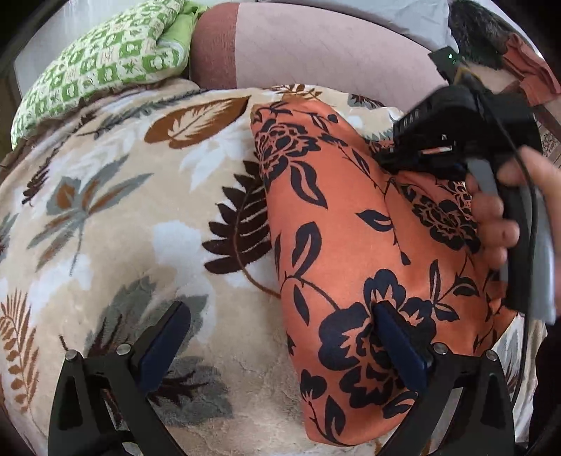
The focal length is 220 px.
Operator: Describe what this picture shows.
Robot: A black gripper and a hand-held black device are over an orange floral fabric item lying on a beige leaf-patterned cover, with more soft furnishings behind.
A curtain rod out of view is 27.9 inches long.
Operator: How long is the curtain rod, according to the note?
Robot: 27.9 inches
Operator: pixel <228, 409> or the beige leaf-patterned blanket at <123, 218> nearer to camera
Robot: That's pixel <228, 409>.
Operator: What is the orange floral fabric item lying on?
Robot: It is lying on the leaf-patterned fabric.
Operator: Of the two, pixel <339, 407> and pixel <303, 158>, which one is farther back?
Robot: That would be pixel <303, 158>.
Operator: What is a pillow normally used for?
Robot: Resting your head on
Operator: Tell me the distance from the camera to pixel <179, 354>.
Robot: I'd estimate 11.7 centimetres.
